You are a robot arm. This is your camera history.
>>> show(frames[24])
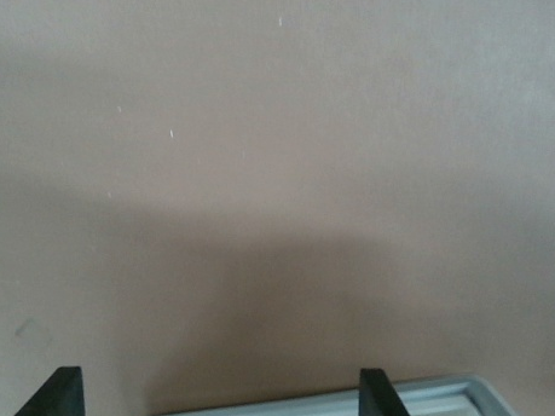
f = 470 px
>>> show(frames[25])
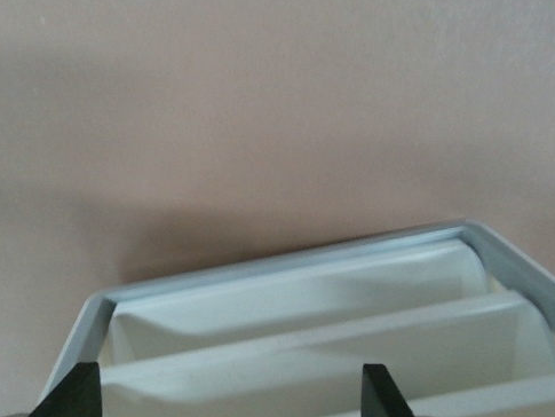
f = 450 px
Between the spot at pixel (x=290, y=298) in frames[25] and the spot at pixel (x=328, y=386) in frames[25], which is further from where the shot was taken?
The spot at pixel (x=290, y=298) in frames[25]
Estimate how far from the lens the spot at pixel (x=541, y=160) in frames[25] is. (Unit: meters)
0.320 m
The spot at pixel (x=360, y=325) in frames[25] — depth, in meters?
0.252 m
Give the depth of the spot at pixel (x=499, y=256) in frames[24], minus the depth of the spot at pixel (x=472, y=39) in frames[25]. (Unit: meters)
0.066 m
